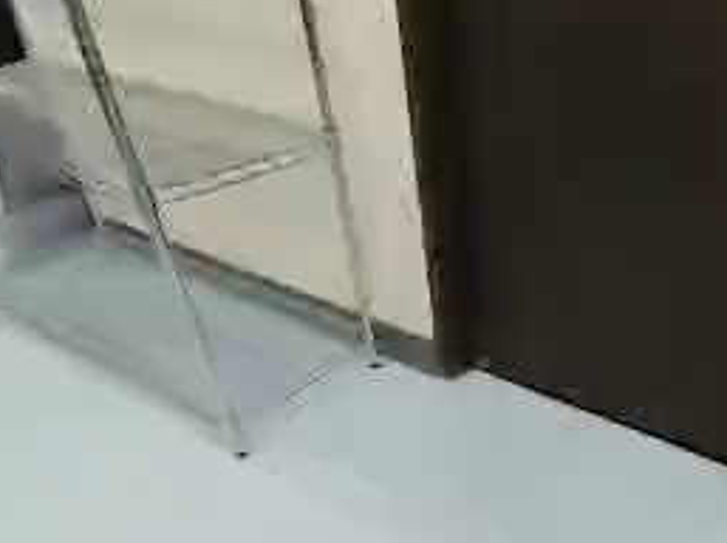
**Question:** Need depth of the spot at pixel (694, 60) from the camera. Give it in meters. Reply in plain English.
**Answer:** The spot at pixel (694, 60) has a depth from the camera of 1.10 m.

**Question:** Distance of the spot at pixel (7, 473) from the lens? Give it in meters. Reply in plain English.
**Answer:** The range from the camera to the spot at pixel (7, 473) is 1.64 m.

**Question:** is the spot at pixel (91, 431) behind the spot at pixel (680, 366) depth-wise
**Answer:** yes

**Question:** How far is the spot at pixel (35, 205) away from the spot at pixel (7, 473)? Give it in meters. Reply in plain English.
**Answer:** The spot at pixel (35, 205) and the spot at pixel (7, 473) sit about 1.25 m from each other.

**Question:** Now find how far the spot at pixel (680, 366) is from the spot at pixel (91, 431). Give it in meters. Reply in plain English.
**Answer:** The real-world distance between the spot at pixel (91, 431) and the spot at pixel (680, 366) is approximately 1.34 m.

